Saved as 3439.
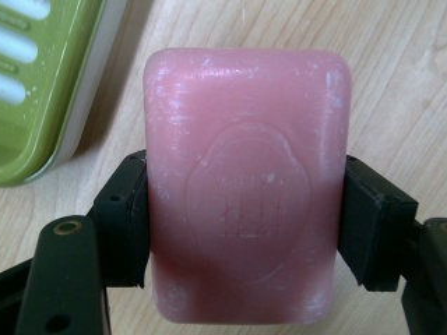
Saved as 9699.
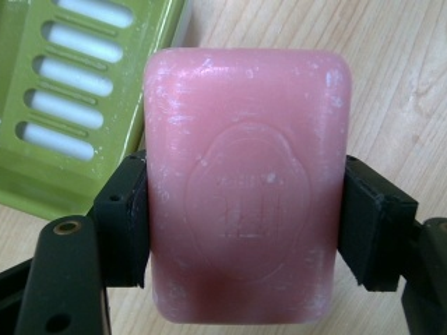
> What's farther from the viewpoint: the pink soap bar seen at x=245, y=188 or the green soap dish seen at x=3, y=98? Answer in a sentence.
Of the pink soap bar seen at x=245, y=188 and the green soap dish seen at x=3, y=98, the one farther from the camera is the green soap dish.
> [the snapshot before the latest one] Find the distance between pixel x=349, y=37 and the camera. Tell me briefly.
Pixel x=349, y=37 lies at roughly 129mm from the camera.
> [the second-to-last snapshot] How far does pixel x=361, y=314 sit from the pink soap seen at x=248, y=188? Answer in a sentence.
distance from the pink soap seen at x=248, y=188 to pixel x=361, y=314 is roughly 133mm
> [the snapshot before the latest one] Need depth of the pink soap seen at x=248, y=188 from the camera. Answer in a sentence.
Relative to the camera, the pink soap seen at x=248, y=188 sits at a depth of 67mm.
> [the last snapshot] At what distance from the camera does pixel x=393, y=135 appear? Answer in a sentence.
Seen from the camera, pixel x=393, y=135 lies at a depth of 165mm.
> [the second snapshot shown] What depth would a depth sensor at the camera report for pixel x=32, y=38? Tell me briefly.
The scene depth at pixel x=32, y=38 is 141mm.
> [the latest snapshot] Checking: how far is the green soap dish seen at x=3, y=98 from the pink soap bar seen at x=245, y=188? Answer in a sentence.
The distance from the green soap dish seen at x=3, y=98 to the pink soap bar seen at x=245, y=188 is 141mm.
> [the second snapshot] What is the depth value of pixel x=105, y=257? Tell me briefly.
Pixel x=105, y=257 lies at roughly 68mm from the camera.
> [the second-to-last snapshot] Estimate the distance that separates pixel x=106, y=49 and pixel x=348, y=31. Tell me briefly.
Pixel x=106, y=49 and pixel x=348, y=31 sit about 98mm from each other.
